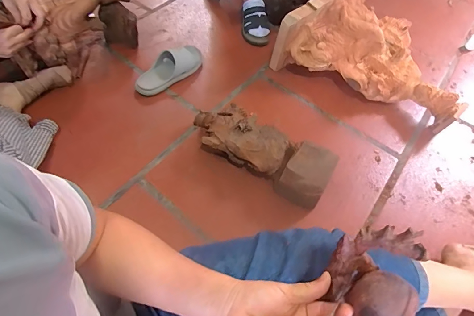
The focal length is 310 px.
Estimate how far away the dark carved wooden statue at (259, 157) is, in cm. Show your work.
Edge pixels: (194, 118), (327, 185)
Real span across the view ≈ 38.4 cm
Span in pixels = √((327 − 194)² + (185 − 118)²) = 149 px
Depth = focal length × real span / span in pixels = 310 × 38.4 / 149 = 79.9 cm
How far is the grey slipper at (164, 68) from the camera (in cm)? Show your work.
Edge pixels: (134, 87), (199, 50)
Real span across the view ≈ 23.8 cm
Span in pixels = √((199 − 134)² + (87 − 50)²) = 75 px
Depth = focal length × real span / span in pixels = 310 × 23.8 / 75 = 98.4 cm
